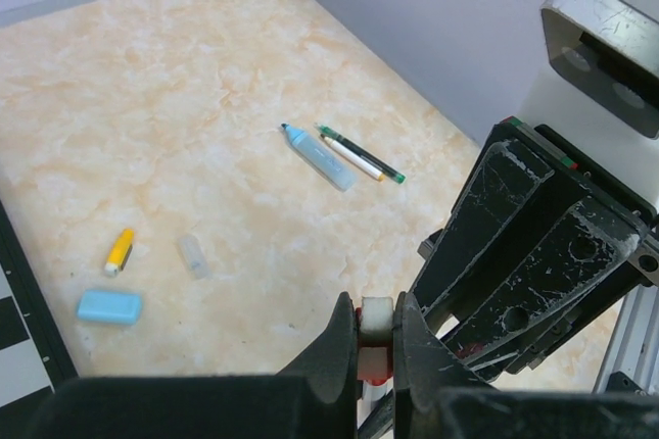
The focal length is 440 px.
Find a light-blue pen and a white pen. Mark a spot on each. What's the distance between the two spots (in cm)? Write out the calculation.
Light-blue pen: pixel (320, 157), depth ~ 48.6 cm
White pen: pixel (359, 162), depth ~ 51.4 cm
Offset across the image ~ 4.1 cm
Depth offset = 51.4 - 48.6 = 2.8 cm
Total distance = sqrt(offset across the image**2 + depth offset**2) = sqrt(4.1**2 + 2.8**2) = 5.0 cm
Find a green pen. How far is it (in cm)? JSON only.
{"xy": [395, 176], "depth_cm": 52.6}
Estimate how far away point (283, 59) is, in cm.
54.9
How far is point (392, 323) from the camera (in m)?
0.122
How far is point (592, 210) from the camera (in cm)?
13.2
